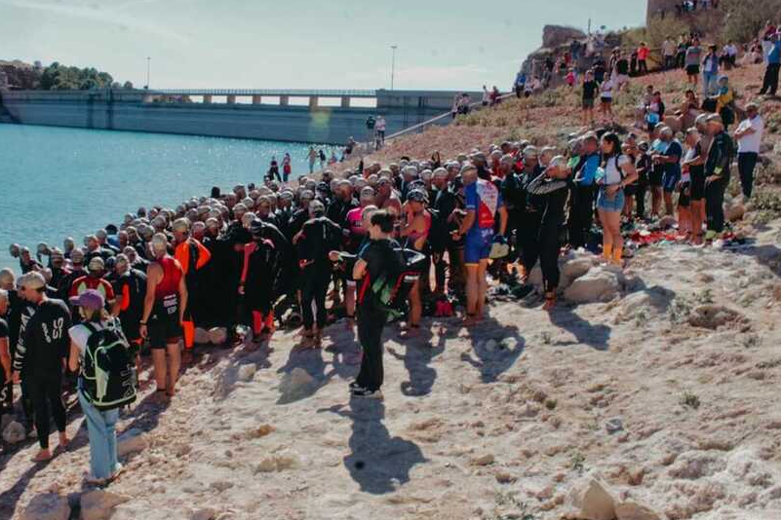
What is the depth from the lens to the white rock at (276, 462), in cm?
591.0
